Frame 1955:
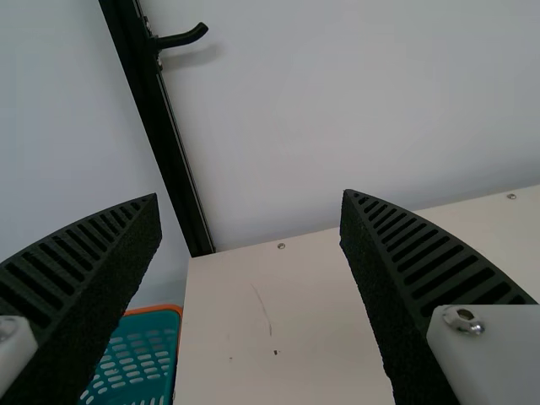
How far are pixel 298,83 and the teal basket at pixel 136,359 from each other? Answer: Around 56.5 cm
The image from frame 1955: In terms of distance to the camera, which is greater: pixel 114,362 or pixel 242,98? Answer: Pixel 114,362
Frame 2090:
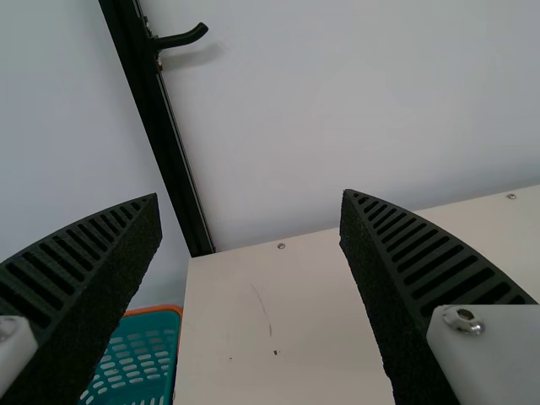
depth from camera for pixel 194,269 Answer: Around 56.6 cm
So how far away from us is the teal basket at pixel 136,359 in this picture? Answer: Around 59.9 cm
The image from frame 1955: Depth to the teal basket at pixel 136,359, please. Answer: Around 60.0 cm
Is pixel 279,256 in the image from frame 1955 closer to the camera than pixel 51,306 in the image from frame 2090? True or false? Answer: False
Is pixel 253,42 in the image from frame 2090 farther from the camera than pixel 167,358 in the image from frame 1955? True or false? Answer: False
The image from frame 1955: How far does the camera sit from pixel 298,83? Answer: Around 51.3 cm
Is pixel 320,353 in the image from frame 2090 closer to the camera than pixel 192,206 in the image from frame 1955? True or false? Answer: True
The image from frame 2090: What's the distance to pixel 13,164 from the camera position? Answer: Around 51.8 cm
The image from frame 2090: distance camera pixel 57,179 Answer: Around 54.0 cm
